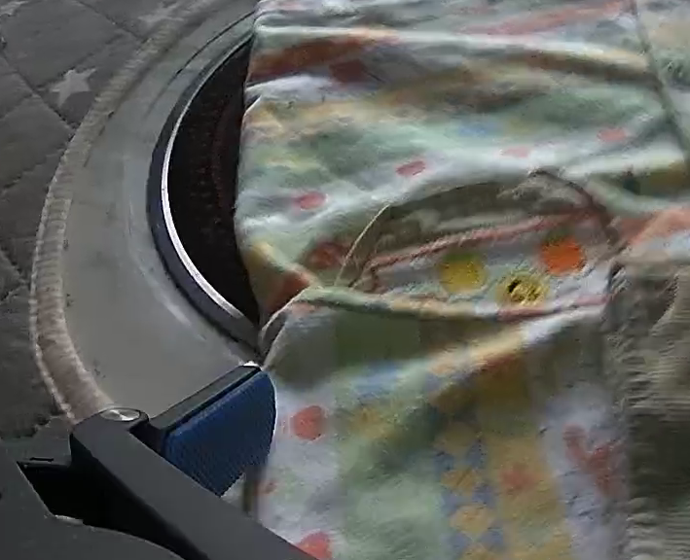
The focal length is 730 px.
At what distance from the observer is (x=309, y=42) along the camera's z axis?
28.2cm

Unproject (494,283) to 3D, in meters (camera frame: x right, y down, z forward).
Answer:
(0.041, 0.001, 0.194)

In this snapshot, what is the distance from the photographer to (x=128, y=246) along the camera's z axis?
0.775 feet

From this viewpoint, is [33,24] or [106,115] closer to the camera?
[106,115]

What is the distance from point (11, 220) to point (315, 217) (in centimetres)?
12.3

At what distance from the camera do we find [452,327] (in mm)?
173

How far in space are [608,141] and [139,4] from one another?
9.95 inches

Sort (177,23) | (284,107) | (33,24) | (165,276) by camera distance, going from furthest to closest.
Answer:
(33,24)
(177,23)
(284,107)
(165,276)

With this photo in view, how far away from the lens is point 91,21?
348 mm

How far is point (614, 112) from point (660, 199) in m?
0.04

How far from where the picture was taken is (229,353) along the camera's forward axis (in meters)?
0.20

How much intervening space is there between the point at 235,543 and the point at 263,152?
0.612 ft

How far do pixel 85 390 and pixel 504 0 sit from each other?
0.753 ft

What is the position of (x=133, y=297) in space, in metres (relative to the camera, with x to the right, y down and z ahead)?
(-0.066, 0.006, 0.220)

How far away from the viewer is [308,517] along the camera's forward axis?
0.14 m

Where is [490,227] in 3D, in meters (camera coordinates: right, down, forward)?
(0.042, -0.015, 0.206)

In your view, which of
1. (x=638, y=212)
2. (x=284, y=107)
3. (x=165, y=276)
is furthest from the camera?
(x=284, y=107)

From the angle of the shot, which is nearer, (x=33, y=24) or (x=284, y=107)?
(x=284, y=107)

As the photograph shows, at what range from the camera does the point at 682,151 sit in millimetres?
214

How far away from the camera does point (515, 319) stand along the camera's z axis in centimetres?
17.1

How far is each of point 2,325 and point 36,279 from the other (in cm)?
2.0

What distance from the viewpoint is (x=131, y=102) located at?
0.953ft

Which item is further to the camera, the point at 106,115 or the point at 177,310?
the point at 106,115
